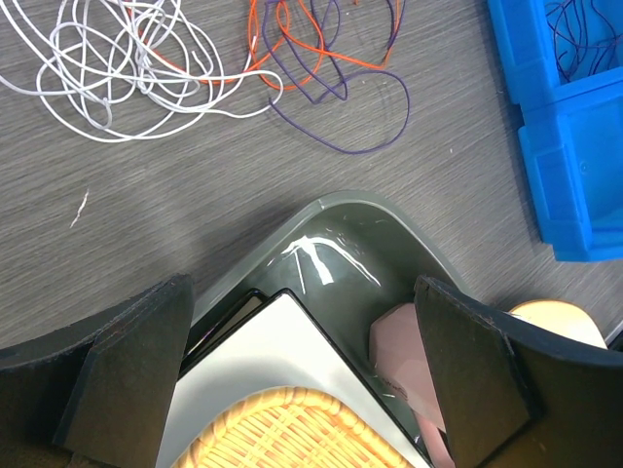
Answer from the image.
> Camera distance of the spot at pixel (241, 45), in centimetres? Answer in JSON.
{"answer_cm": 28.1}
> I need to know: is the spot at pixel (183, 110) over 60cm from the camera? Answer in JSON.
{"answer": false}
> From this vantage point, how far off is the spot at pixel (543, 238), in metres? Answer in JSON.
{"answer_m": 0.400}
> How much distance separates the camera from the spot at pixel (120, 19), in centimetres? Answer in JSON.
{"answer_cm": 24.7}
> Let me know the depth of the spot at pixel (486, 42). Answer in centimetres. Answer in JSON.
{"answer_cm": 38.2}
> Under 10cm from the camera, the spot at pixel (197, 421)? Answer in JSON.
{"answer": false}
